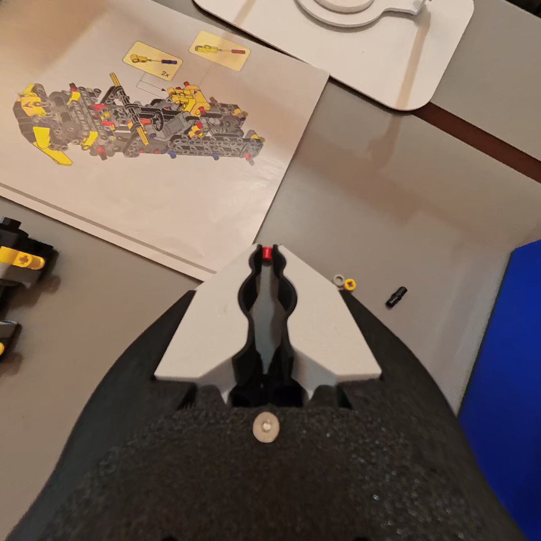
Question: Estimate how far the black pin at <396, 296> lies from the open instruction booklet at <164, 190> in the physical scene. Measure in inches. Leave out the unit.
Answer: 6.7

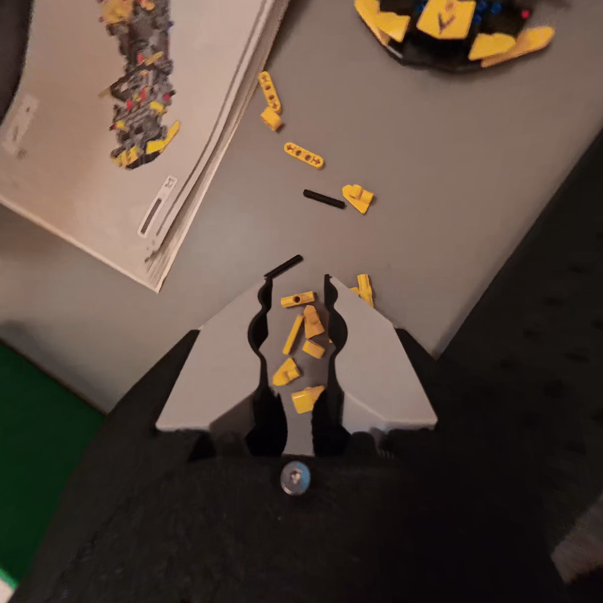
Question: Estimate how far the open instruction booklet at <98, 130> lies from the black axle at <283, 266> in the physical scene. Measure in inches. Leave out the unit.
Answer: 7.7

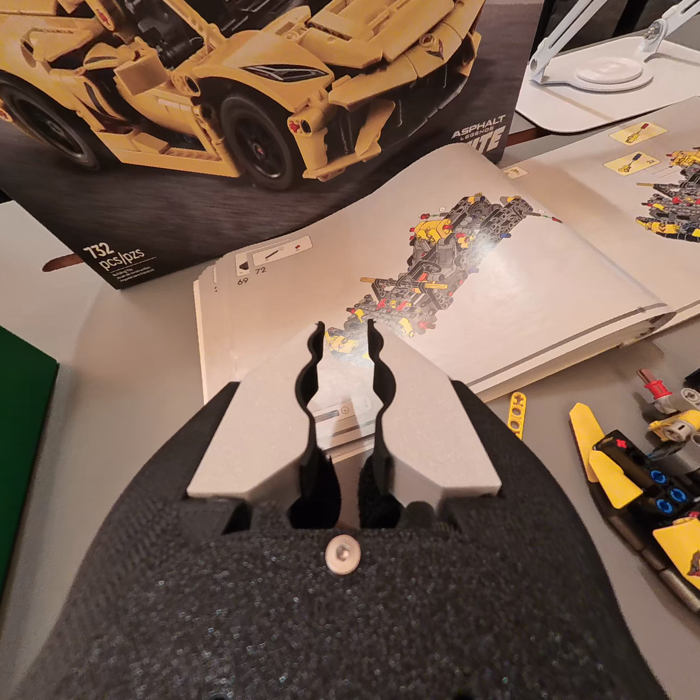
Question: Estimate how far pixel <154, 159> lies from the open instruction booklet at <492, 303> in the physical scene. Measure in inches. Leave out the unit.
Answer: 9.6

